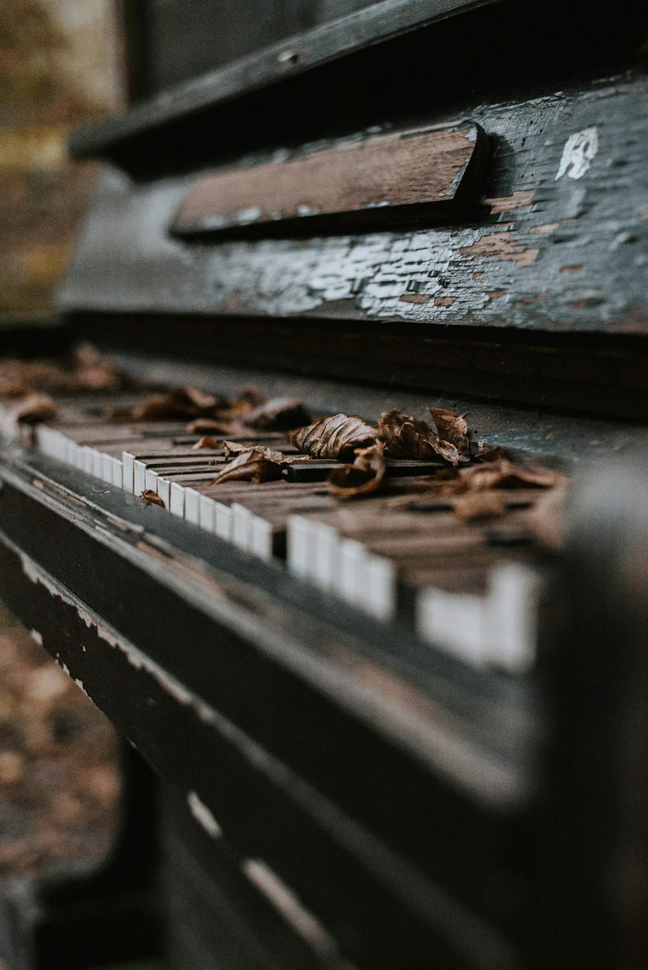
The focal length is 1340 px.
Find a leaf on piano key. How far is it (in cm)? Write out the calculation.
Location: (172, 405)
Edges: (109, 414), (222, 399)
Span in the image = sqrt((222 - 109)^2 + (414 - 399)^2) = 114 px
True span ≈ 11.8 cm
Depth = focal length * true span / span in the image = 1340 * 11.8 / 114 = 138.7 cm
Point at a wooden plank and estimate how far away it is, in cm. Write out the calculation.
Location: (341, 182)
Edges: (177, 212), (480, 153)
Span in the image = sqrt((480 - 177)^2 + (212 - 153)^2) = 309 px
True span ≈ 29.8 cm
Depth = focal length * true span / span in the image = 1340 * 29.8 / 309 = 129.2 cm
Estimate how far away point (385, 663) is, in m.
0.739
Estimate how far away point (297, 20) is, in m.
1.671
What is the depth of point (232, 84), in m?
1.521
